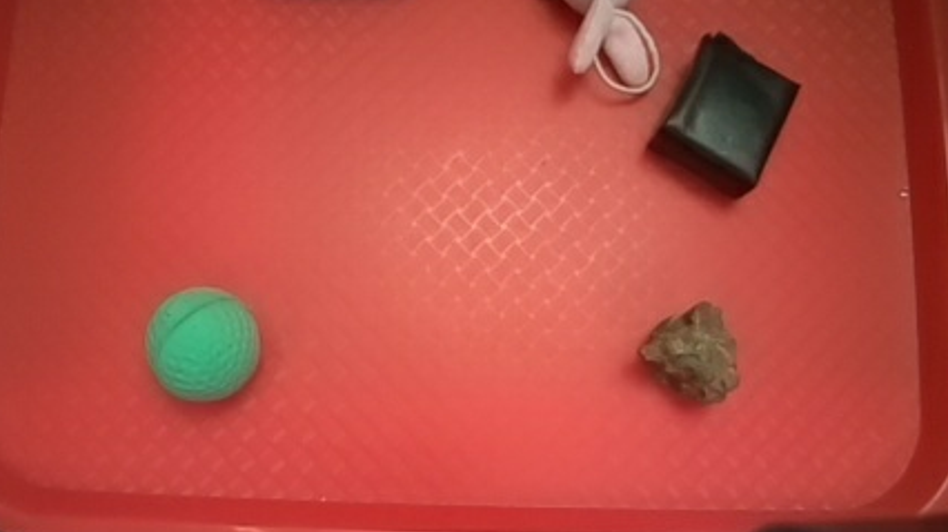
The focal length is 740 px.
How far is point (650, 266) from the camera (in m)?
0.29
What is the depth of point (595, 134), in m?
0.30
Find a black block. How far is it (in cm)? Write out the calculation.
Pixel: (726, 112)
Edge pixels: (697, 175), (756, 57)
Size in the image = √((756 - 697)² + (175 - 57)²) = 132 px
Real size ≈ 5.0 cm
Depth = focal length · real size / size in the image = 740 · 5.0 / 132 = 28.0 cm
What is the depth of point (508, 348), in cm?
29.0
